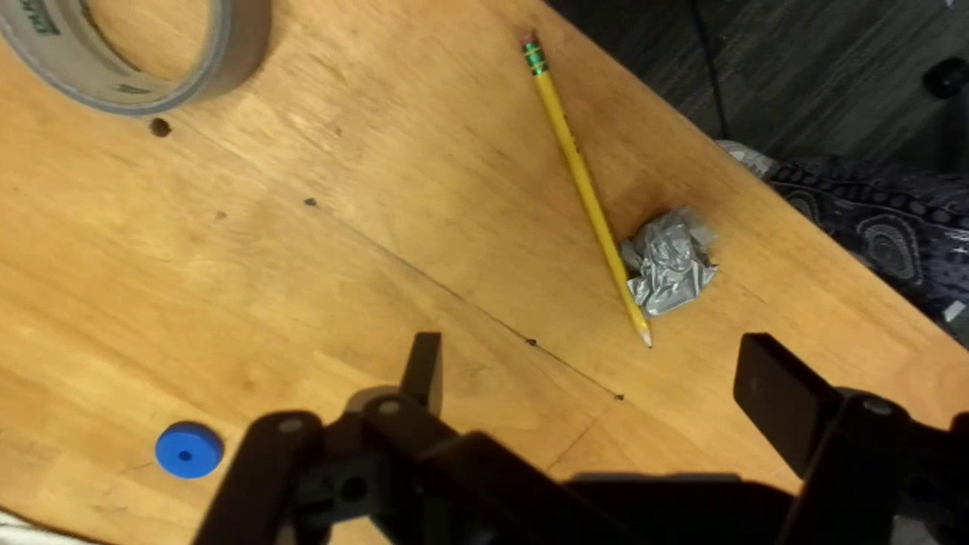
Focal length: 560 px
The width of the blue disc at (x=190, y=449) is 1.5 inches.
